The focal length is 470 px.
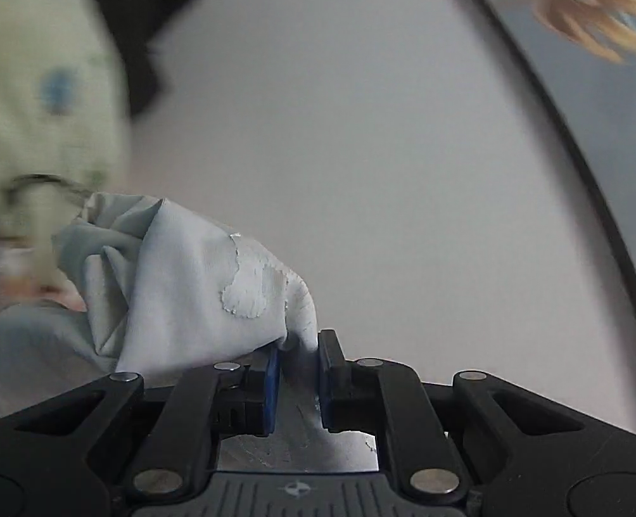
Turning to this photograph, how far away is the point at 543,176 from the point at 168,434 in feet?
2.02

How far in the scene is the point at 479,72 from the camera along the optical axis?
2.202 feet

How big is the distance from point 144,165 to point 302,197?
288 millimetres

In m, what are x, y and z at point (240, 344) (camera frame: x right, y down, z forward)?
(-0.022, 0.025, 0.133)

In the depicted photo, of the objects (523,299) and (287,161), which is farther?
(287,161)

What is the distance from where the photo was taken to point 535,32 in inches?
27.31

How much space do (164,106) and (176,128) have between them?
7.1cm

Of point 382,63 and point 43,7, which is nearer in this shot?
point 43,7

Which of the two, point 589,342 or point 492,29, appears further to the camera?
point 492,29

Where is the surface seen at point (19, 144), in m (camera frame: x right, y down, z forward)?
(-0.268, -0.099, 0.355)

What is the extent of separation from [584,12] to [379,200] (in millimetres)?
577

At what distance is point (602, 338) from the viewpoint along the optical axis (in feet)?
1.57

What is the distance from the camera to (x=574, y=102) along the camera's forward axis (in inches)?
24.43

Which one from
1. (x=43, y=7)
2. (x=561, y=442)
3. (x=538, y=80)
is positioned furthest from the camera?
(x=538, y=80)

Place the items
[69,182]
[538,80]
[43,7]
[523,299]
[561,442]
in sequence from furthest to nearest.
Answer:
[538,80]
[523,299]
[69,182]
[43,7]
[561,442]

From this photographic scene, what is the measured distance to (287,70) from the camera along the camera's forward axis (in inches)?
29.65

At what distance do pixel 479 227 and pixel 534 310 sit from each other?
12.6 cm

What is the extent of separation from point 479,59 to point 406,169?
0.815 feet

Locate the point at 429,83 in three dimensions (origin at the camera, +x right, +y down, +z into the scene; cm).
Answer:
(17.5, -26.7, 68.1)

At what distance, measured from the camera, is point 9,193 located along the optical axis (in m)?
0.35

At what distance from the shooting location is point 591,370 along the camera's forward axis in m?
0.47

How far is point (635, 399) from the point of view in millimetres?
442

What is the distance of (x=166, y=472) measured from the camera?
0.06m
